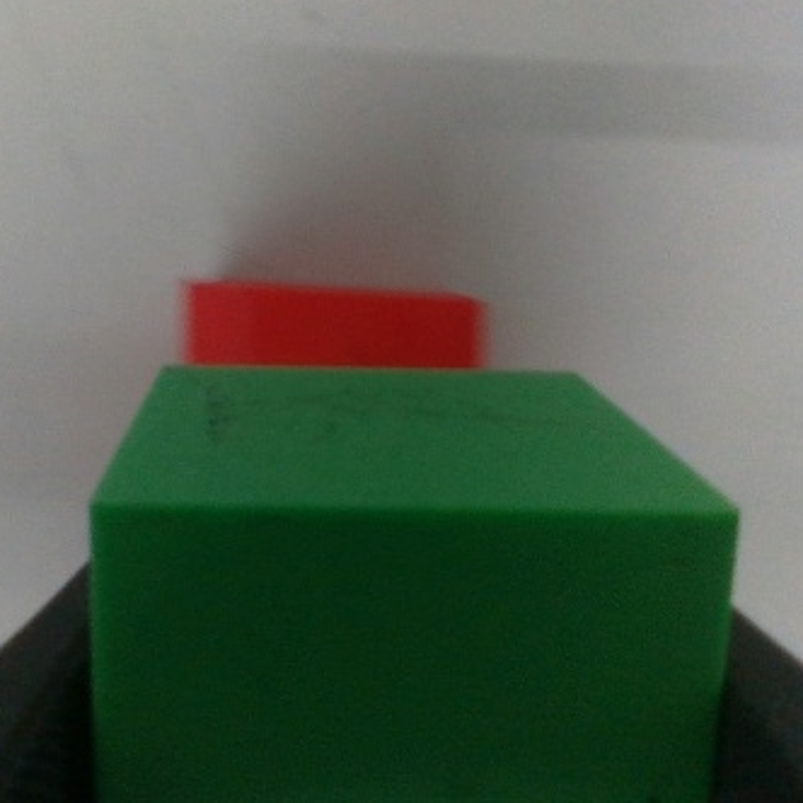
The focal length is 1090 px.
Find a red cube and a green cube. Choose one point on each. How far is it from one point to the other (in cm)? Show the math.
Red cube: at (332, 327), depth ≈ 20.7 cm
Green cube: at (414, 598), depth ≈ 8.9 cm
Gap in the image plane ≈ 2.7 cm
Depth gap = 20.7 - 8.9 = 11.8 cm
Total distance = √(gap in the image plane² + depth gap²) = √(2.7² + 11.8²) = 12.1 cm
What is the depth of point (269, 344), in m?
0.20
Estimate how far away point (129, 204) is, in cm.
22.5
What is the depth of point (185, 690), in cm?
8.9
